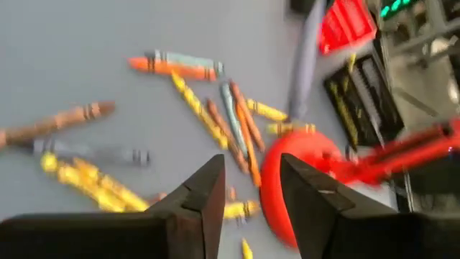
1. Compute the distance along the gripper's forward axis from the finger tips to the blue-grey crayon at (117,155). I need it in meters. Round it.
approx. 0.08 meters
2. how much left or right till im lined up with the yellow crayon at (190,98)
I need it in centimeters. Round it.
left by 5 centimeters
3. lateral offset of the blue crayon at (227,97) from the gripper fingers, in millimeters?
left by 14 millimeters
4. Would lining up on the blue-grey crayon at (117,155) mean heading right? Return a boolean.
false
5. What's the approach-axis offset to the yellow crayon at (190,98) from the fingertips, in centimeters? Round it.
approx. 14 centimeters
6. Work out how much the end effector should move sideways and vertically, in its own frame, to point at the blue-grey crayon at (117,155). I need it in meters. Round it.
left by 0.10 meters, then down by 0.03 meters
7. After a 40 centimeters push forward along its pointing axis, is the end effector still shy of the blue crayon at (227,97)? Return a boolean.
false
